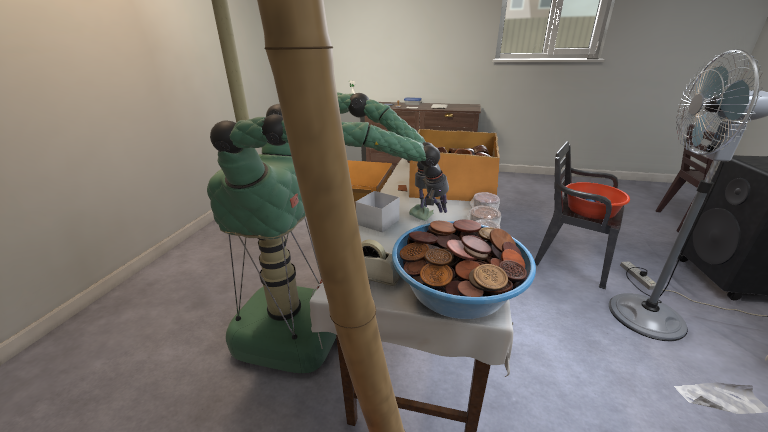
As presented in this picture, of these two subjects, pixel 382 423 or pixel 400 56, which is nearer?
pixel 382 423

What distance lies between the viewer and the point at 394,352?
5.856ft

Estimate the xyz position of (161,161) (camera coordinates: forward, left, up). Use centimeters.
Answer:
(256.8, 169.2, 41.4)

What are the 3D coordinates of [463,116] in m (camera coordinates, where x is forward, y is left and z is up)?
(3.637, -0.856, 1.072)

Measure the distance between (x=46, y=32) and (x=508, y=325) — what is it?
2.65 m

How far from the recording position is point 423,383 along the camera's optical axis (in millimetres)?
1621

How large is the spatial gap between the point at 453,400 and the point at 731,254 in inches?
76.00

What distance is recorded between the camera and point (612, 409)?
1.50 m

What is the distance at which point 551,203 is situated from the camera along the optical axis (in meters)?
3.39

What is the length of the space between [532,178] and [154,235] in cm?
383.9

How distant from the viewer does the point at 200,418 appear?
1.48m

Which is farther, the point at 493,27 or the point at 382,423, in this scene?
the point at 493,27

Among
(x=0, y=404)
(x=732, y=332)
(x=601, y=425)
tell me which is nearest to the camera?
(x=601, y=425)

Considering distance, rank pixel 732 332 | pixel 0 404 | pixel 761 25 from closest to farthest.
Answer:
pixel 0 404 < pixel 732 332 < pixel 761 25

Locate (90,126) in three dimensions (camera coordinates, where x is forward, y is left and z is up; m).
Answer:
(2.060, 1.791, 0.546)

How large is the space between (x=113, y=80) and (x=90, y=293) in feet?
4.49

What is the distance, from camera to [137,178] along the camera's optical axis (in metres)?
2.39

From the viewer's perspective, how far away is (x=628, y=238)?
109.29 inches

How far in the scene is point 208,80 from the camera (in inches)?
116.02

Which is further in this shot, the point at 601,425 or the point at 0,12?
the point at 0,12

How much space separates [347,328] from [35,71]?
7.671 ft

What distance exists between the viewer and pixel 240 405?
1533 mm

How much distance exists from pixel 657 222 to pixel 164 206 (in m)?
4.17
